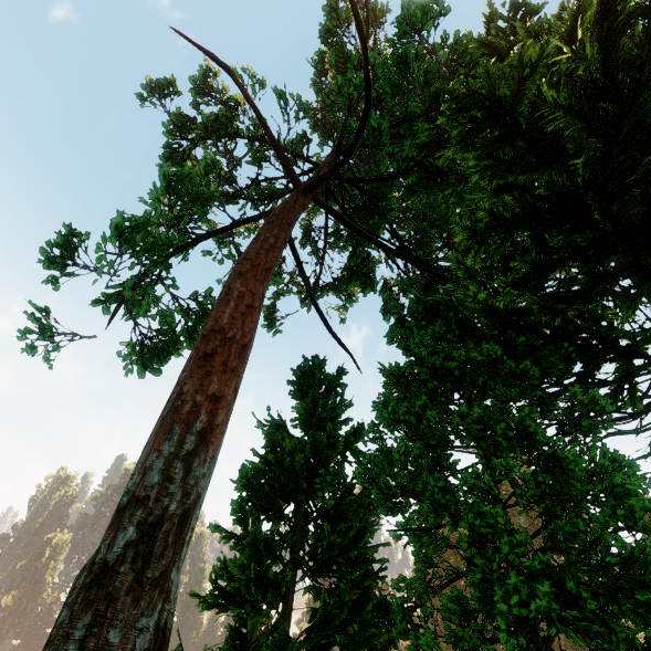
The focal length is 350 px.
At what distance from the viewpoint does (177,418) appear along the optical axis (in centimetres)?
589

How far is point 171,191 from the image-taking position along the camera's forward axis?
12.8 meters

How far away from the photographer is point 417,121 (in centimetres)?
2146

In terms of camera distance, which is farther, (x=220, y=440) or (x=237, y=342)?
(x=237, y=342)

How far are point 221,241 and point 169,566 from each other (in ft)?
49.9

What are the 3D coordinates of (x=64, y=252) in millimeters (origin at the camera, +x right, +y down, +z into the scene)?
(-11340, -3209, 15651)

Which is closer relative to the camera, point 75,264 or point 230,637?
point 230,637

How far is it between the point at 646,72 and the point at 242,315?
10.3 meters

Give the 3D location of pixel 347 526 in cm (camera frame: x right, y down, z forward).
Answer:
(68, 603, 1077)

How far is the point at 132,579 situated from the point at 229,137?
22012 mm

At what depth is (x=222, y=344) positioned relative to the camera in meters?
7.30

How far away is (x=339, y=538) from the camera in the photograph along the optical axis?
1005 centimetres

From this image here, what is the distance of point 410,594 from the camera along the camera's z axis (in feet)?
30.6

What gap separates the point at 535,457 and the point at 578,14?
15.2 meters

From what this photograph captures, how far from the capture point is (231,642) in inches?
297

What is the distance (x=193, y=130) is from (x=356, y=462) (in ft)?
75.6

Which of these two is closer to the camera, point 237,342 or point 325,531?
point 237,342

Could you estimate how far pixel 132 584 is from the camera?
13.3ft

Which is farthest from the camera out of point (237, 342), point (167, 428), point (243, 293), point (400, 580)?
point (400, 580)

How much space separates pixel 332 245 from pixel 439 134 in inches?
557

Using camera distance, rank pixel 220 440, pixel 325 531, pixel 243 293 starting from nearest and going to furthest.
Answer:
pixel 220 440
pixel 243 293
pixel 325 531

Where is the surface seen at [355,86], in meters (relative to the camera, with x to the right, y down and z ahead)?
(1.71, -13.53, 19.62)

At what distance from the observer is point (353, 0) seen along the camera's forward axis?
11284 mm
